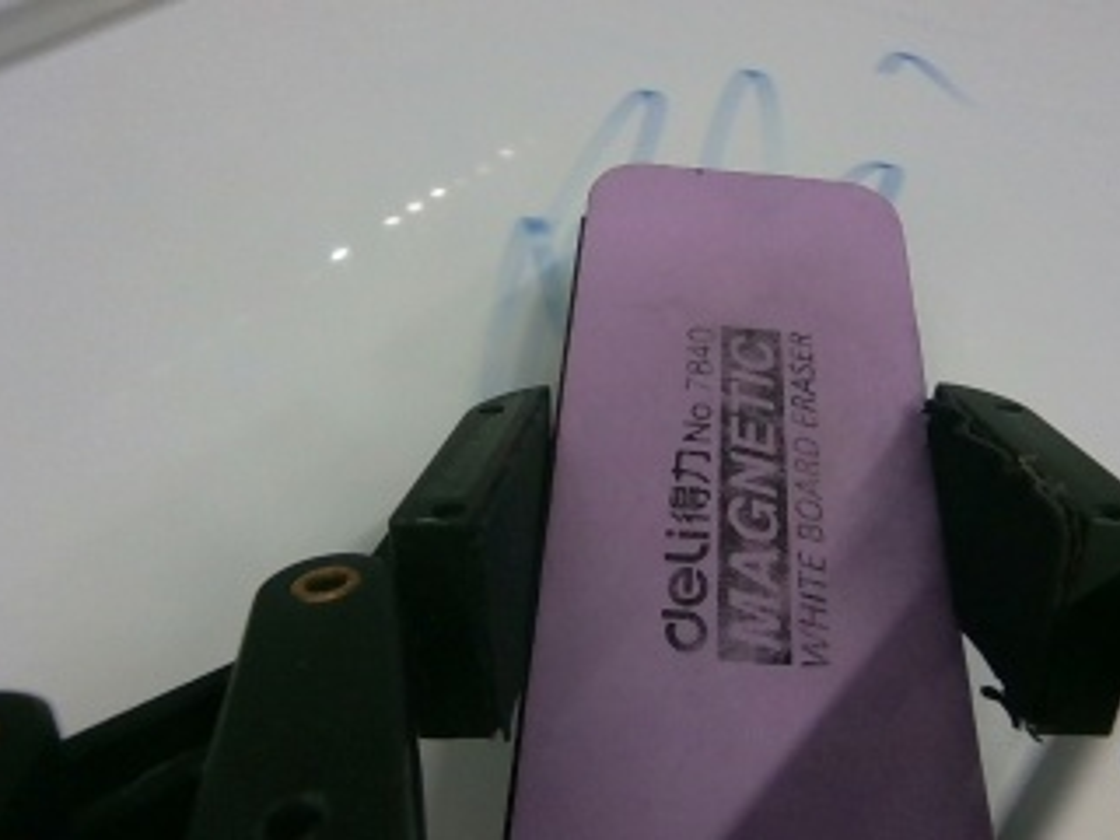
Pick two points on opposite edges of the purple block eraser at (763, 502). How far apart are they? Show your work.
Physical size ≈ 4.3 cm
Opposite edges: (554, 502), (932, 502)
Apparent size = 932 - 554 = 378 px
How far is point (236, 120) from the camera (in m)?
0.161
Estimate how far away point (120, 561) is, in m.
0.115
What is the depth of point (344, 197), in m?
0.153
